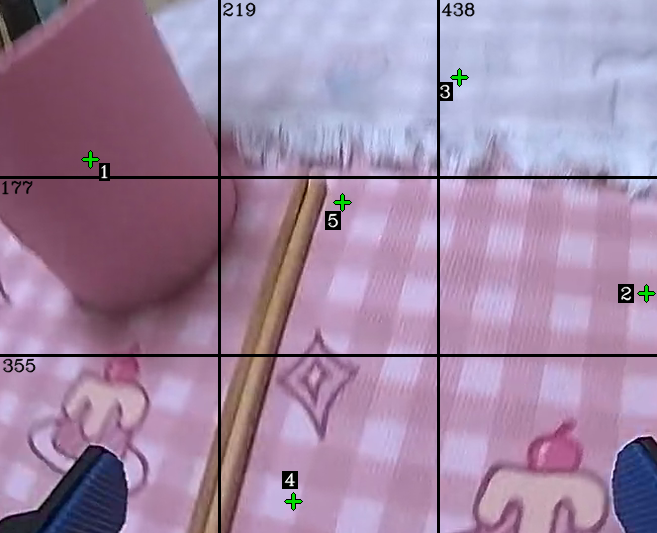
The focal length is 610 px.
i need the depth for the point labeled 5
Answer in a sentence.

Its depth is about 222 mm.

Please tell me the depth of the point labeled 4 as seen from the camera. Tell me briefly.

Estimated at 163 mm.

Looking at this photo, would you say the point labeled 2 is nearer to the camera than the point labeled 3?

Yes.

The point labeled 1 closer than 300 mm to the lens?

Yes.

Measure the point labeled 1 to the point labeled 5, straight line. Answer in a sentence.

The distance is about 93 mm.

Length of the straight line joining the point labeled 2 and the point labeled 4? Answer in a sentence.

It's about 123 mm.

